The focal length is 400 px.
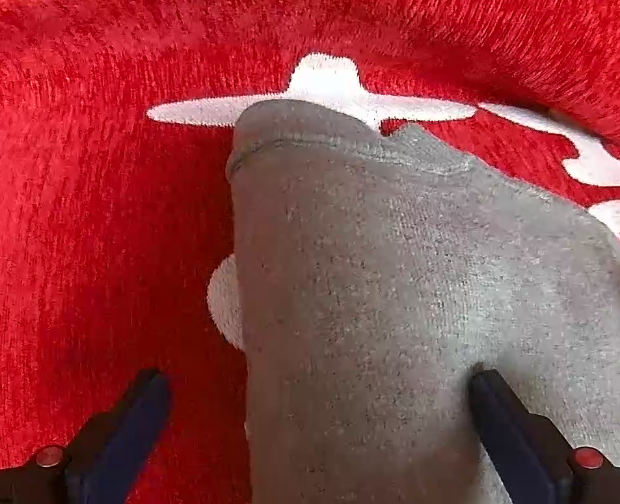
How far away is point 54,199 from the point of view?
15.2 cm

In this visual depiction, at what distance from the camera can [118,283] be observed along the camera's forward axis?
0.141 m

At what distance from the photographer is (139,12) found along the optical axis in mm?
138

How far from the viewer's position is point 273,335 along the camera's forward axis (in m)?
0.106

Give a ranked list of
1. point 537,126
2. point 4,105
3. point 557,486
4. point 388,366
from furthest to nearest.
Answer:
point 537,126, point 4,105, point 388,366, point 557,486

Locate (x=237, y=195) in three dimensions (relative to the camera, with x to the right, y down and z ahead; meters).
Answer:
(-0.024, -0.019, 0.133)

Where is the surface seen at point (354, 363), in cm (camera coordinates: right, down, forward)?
(1.2, 2.9, 10.1)

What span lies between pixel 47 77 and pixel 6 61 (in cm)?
2.8

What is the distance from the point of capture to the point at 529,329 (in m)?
0.123

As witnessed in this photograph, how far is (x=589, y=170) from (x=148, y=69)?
279 mm

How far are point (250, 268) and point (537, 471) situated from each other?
0.310ft

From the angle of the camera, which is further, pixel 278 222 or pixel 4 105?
pixel 4 105

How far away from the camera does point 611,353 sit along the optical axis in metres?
0.125

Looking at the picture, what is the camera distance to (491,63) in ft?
0.548

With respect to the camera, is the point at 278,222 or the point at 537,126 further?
the point at 537,126

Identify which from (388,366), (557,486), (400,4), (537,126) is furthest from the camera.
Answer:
(537,126)

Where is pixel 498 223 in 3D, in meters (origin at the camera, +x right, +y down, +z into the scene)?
(0.071, -0.011, 0.140)

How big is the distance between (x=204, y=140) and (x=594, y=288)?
0.185m

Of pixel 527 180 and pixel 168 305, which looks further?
pixel 527 180

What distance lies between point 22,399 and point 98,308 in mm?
48

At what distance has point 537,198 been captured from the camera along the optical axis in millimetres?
153

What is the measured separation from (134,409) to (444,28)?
0.176 m

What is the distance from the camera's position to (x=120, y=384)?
12.4 centimetres
